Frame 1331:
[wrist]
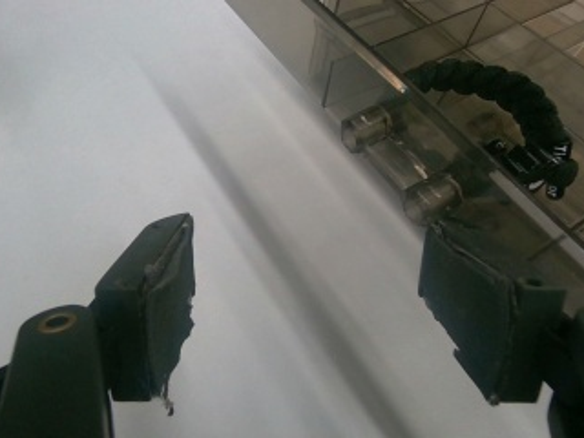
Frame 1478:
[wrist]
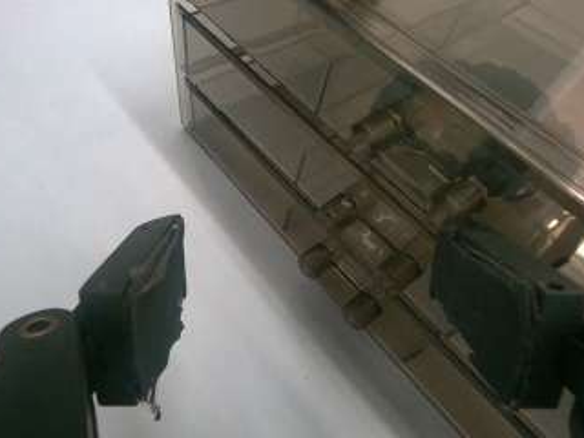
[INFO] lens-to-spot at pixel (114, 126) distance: 20.2 cm
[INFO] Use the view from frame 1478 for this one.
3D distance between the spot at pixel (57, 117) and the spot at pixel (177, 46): 8.5 cm
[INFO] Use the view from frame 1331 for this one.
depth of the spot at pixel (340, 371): 15.5 cm
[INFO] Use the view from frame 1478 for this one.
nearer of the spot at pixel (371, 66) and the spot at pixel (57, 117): The spot at pixel (371, 66)
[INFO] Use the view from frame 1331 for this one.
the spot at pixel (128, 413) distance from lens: 13.9 cm
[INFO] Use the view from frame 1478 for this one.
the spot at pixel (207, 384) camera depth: 14.5 cm
